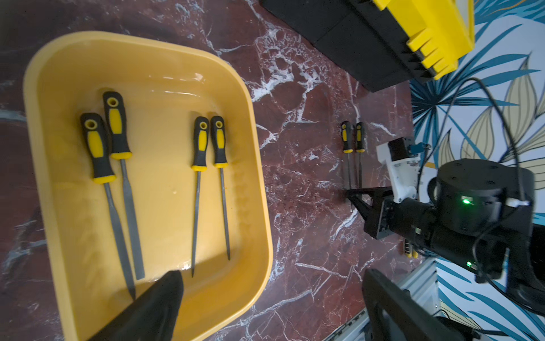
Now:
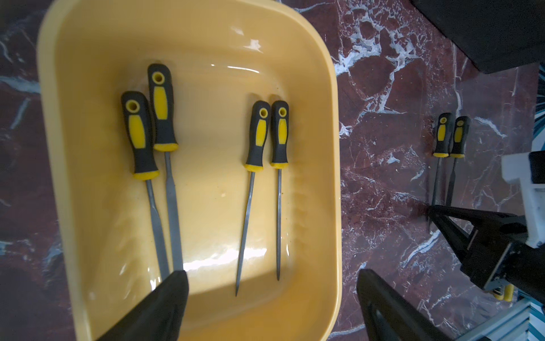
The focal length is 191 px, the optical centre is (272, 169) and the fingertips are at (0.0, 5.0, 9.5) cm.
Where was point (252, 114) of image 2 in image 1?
[194, 127]
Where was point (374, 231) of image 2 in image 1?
[305, 213]
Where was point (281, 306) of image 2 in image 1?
[232, 277]
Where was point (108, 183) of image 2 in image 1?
[69, 187]
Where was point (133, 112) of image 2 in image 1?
[91, 128]
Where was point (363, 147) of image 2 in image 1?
[289, 148]
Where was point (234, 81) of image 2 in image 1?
[177, 102]
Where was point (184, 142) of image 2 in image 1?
[137, 151]
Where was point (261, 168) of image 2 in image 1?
[205, 168]
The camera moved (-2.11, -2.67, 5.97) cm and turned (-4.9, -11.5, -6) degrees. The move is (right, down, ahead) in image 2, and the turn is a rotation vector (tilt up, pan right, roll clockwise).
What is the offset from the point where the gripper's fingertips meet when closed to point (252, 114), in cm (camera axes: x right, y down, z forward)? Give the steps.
In image 1: (194, 127)
Lens distortion: small
Corrected for the turn = (194, 127) rotated by (4.9, 11.5, 6) degrees = (240, 107)
Shift in x = 240 - 252 = -12 px
Pixels from centre = 240 - 272 = -32 px
Depth = (focal length · move right - pixels from centre · move ahead) / shift = (191 · (-2.11) - (-32) · 5.97) / (-12) = (-403.01 - (-191.04)) / (-12) = -211.97 / (-12) = 17.7 cm
Right of the camera ≈ -1.9 cm
Down from the camera ≈ -4.8 cm
Offset = (right, down, depth) - fingertips = (-1.9, -4.8, 17.7) - (0.0, 5.0, 9.5) = (-1.9, -9.8, 8.2) cm
Is that point where the fingertips would close? no
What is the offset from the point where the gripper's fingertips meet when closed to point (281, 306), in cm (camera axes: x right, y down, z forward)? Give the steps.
In image 1: (232, 277)
Lens distortion: small
Corrected for the turn = (232, 277) rotated by (4.9, 11.5, 6) degrees = (262, 252)
Shift in y = 252 - 306 = -54 px
Pixels from centre = 252 - 169 = 83 px
Depth = (focal length · move down - pixels from centre · move ahead) / shift = (191 · (-2.67) - 83 · 5.97) / (-54) = (-509.97 - 495.51) / (-54) = -1005.48 / (-54) = 18.6 cm
Right of the camera ≈ 0.9 cm
Down from the camera ≈ 12.5 cm
Offset = (right, down, depth) - fingertips = (0.9, 12.5, 18.6) - (0.0, 5.0, 9.5) = (0.9, 7.5, 9.1) cm
Is that point where the fingertips would close? no
